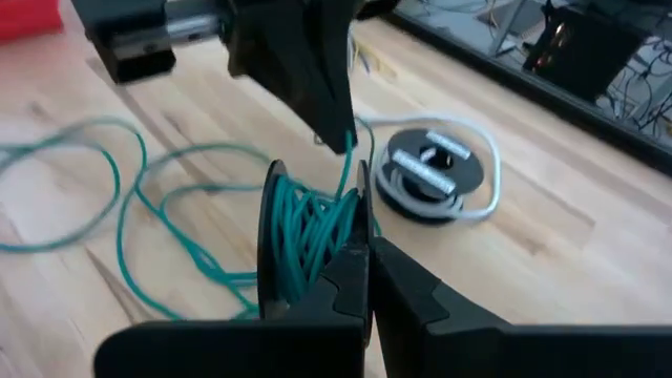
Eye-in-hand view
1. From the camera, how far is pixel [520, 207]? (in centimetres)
26.4 centimetres
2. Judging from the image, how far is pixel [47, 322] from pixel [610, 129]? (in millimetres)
481 millimetres
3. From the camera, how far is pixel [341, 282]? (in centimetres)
7.1 centimetres
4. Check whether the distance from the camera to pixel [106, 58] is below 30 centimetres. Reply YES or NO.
YES
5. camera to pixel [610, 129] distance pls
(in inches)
13.9 inches
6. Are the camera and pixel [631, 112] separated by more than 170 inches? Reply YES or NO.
NO
